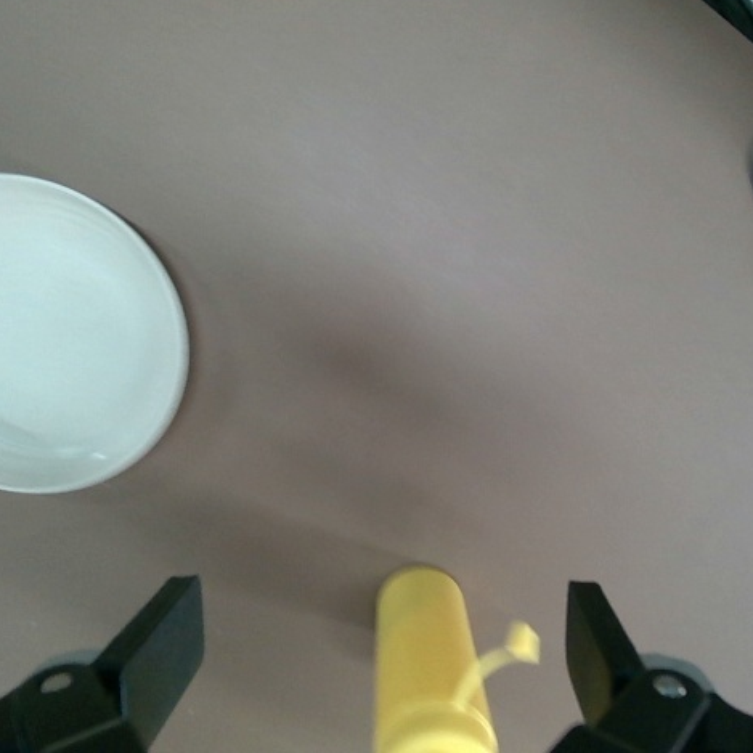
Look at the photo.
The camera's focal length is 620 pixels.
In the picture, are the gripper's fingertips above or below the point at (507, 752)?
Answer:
above
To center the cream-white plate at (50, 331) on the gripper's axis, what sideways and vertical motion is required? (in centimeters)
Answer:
23.4 centimetres left and 5.7 centimetres up
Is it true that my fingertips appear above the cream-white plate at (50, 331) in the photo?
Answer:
no
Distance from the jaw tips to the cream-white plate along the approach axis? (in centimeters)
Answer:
24.7 centimetres
